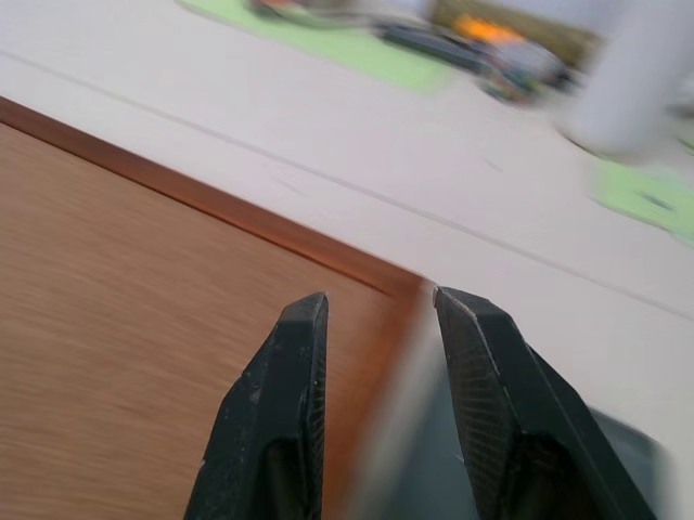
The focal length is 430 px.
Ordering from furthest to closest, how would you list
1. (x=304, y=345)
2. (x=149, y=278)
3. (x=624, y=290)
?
(x=624, y=290)
(x=149, y=278)
(x=304, y=345)

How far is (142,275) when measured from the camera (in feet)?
0.609

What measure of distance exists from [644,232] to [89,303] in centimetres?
33.4

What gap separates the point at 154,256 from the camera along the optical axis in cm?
19.5

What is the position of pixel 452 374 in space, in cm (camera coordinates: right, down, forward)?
(2.3, 2.4, 8.9)

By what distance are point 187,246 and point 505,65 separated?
0.363 meters

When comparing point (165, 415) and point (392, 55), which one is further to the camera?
point (392, 55)

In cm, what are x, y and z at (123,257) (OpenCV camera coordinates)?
(-9.9, -0.1, 19.2)

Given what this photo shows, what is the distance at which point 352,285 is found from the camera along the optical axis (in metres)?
0.200

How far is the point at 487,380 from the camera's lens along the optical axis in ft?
0.223

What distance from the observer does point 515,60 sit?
1.339ft

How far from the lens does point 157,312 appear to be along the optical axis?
0.568 feet

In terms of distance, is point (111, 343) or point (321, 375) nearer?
point (321, 375)

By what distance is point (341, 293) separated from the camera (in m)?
0.196

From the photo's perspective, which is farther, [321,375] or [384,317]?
[384,317]

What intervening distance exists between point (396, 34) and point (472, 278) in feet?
1.199

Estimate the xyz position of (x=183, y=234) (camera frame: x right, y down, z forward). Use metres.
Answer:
(-0.077, -0.012, 0.208)

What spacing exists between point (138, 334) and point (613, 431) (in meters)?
0.190

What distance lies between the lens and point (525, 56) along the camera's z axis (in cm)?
40.8

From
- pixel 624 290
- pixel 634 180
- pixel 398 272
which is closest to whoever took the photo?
pixel 398 272

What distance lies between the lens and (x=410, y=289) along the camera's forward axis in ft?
0.659

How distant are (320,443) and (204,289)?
13.0 centimetres

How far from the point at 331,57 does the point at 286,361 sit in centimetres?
41.8
